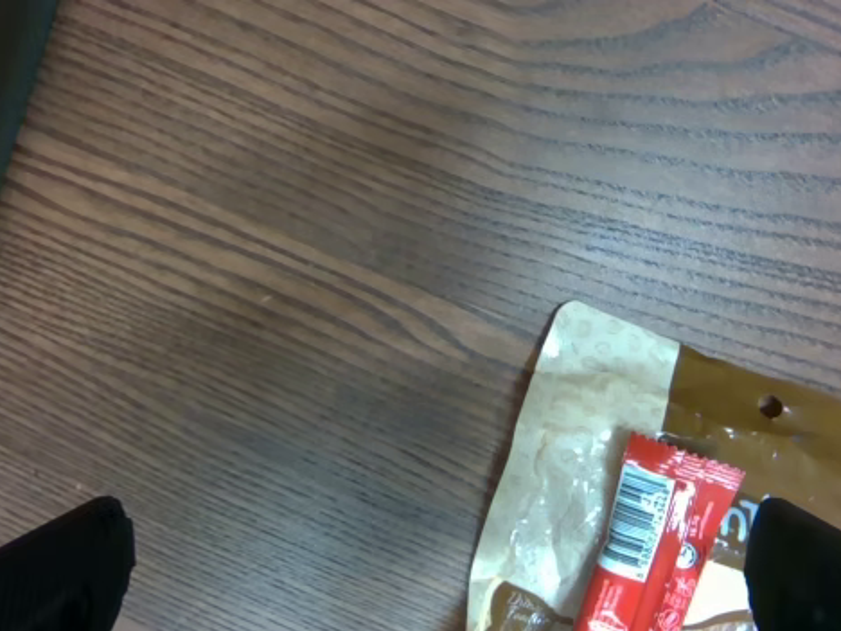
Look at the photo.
Question: Which of the brown snack pouch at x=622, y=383 or the red wrapper survives longer if the picture is cropped upward from its bottom?
Answer: the brown snack pouch

Question: Reading the image line by line, starting at the top like a page of text, which of the red wrapper or the brown snack pouch comes earlier?
Answer: the brown snack pouch

